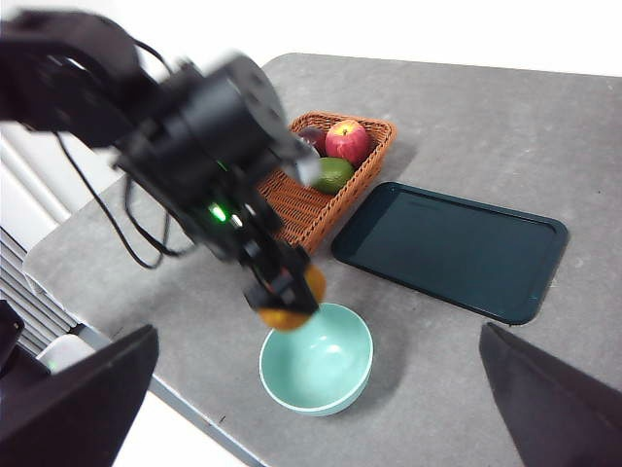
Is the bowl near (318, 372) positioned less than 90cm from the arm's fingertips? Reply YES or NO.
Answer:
YES
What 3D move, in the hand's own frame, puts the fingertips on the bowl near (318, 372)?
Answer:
left by 0.1cm, down by 24.9cm, forward by 29.4cm
